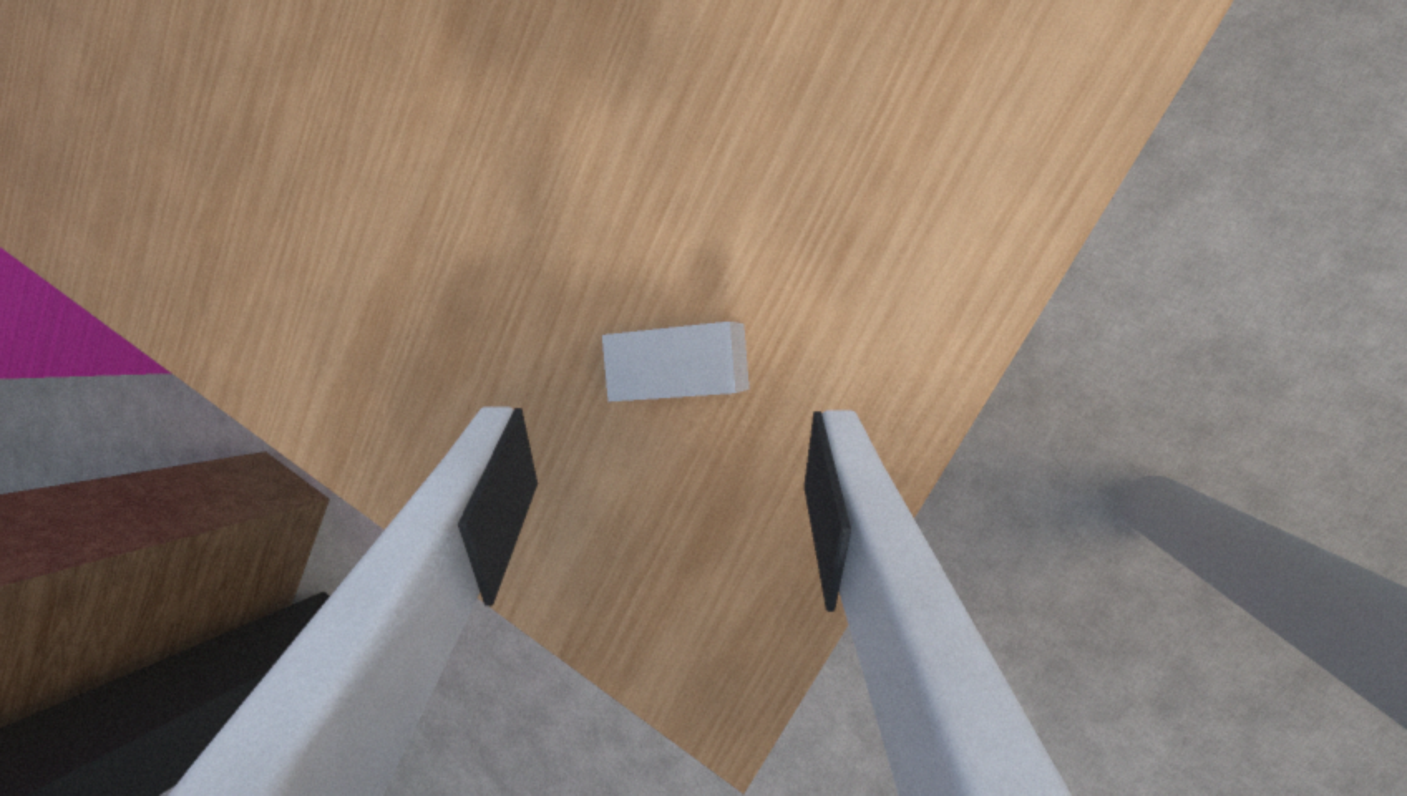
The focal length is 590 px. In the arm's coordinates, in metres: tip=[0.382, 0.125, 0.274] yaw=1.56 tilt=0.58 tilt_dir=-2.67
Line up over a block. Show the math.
Block: at (676, 362)
Spot straight below the gripper: (796, 392)
Offset right in the picture ~ -0.059 m
Offset up in the picture ~ 0.016 m
Picture right, in the arm's axes = (cos(yaw), sin(yaw)) = (cos(1.56), sin(1.56)) = (0.011, 1.000)
Picture up, in the arm's axes = (-sin(yaw), cos(yaw)) = (-1.000, 0.011)
Move = offset right * picture right + offset up * picture up = -0.059 * (0.011, 1.000) + 0.016 * (-1.000, 0.011) = (-0.017, -0.059) m
New position = tip + move = (0.382, 0.125) + (-0.017, -0.059) = (0.365, 0.066) m
Distance to move = sqrt((-0.017)**2 + (-0.059)**2) = 0.061 m
Lined up already (within 0.02 m)? 0.061 >= 0.02, so no
